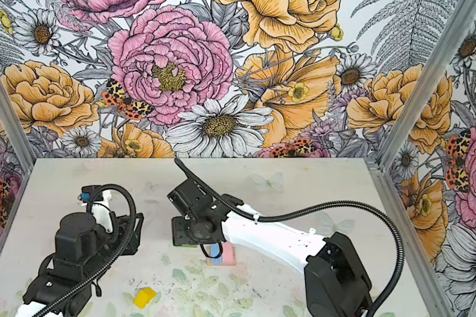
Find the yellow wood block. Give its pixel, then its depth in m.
(146, 295), 0.919 m
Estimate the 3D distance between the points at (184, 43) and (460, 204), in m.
0.814
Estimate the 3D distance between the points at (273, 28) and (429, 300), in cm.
79.4
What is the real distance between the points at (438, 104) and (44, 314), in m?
1.093
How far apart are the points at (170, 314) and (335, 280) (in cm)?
47.6
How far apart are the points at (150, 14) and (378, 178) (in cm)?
87.2
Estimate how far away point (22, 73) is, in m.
1.012
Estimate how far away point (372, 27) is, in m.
0.939
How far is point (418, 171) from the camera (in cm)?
111.4
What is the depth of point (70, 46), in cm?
96.0
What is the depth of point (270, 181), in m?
1.178
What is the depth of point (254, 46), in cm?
97.0
